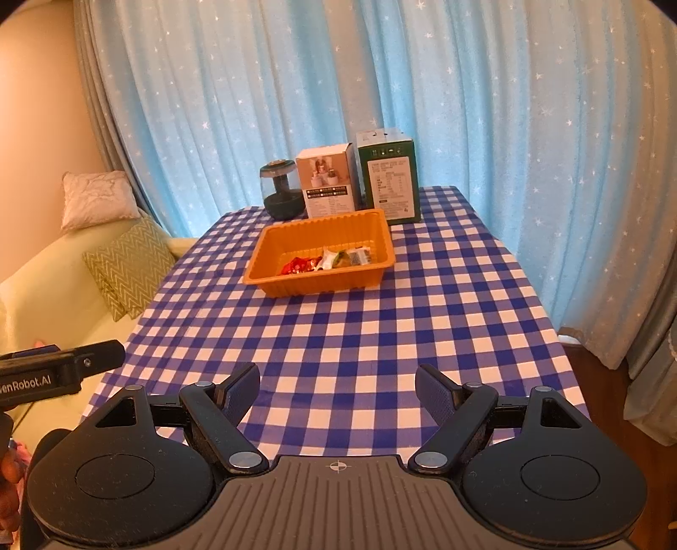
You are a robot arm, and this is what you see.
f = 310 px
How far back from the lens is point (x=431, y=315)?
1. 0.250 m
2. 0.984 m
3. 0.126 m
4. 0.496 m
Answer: 4. 0.496 m
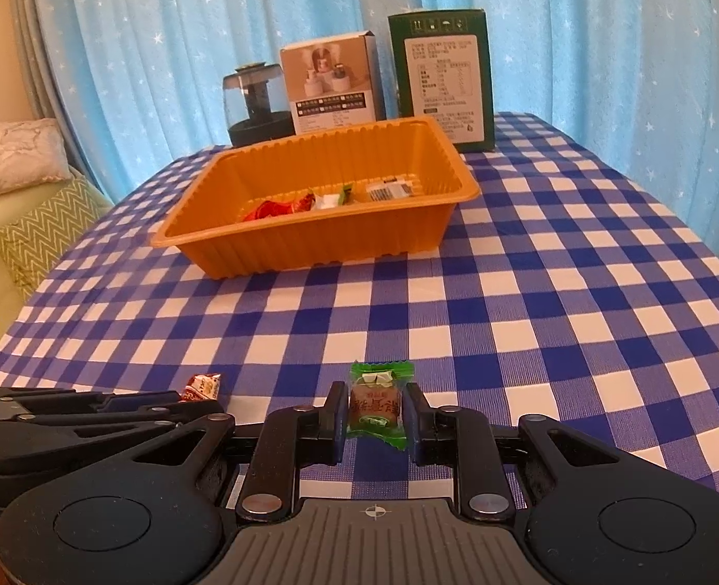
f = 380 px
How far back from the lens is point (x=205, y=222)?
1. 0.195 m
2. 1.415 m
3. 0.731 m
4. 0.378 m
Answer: 4. 0.378 m
